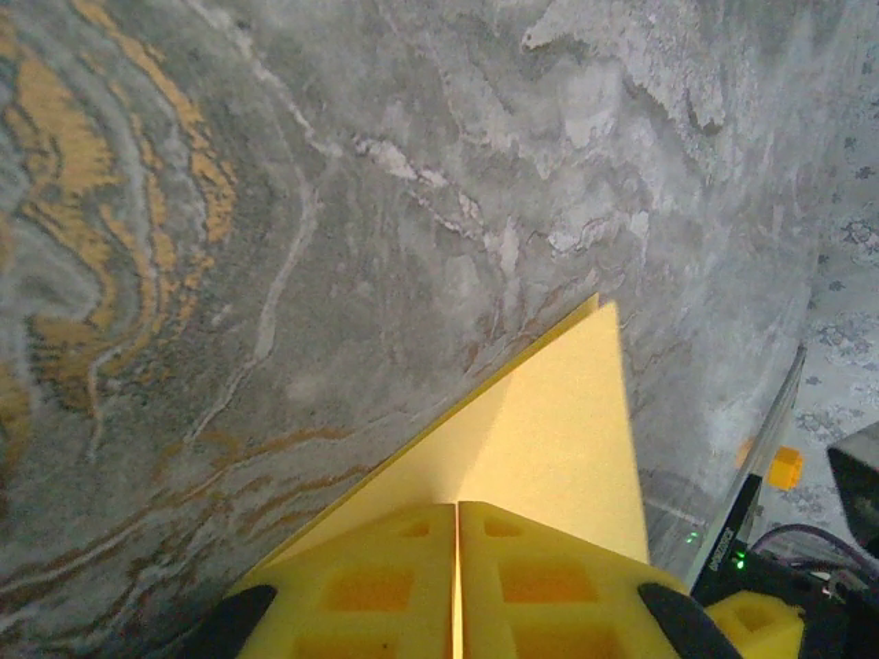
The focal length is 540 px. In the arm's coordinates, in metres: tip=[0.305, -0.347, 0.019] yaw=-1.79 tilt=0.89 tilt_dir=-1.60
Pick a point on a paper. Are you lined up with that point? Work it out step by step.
Paper: at (563, 412)
Going straight down, the gripper lands at: (431, 520)
Gap right in the image ≈ 0.047 m
Gap up in the image ≈ 0.003 m
Image right, in the arm's axes = (cos(yaw), sin(yaw)) = (cos(-1.79), sin(-1.79)) = (-0.217, -0.976)
Image up, in the arm's axes = (-sin(yaw), cos(yaw)) = (0.976, -0.217)
Move = gap right · image right + gap up · image up = 0.047 · (-0.217, -0.976) + 0.003 · (0.976, -0.217) = (-0.007, -0.047) m
Goal = tip + move = (0.305, -0.347) + (-0.007, -0.047) = (0.298, -0.394) m
Distance to move = √((-0.007)² + (-0.047)²) = 0.048 m
Lined up (within 0.02 m)? 0.048 ≥ 0.02, so no
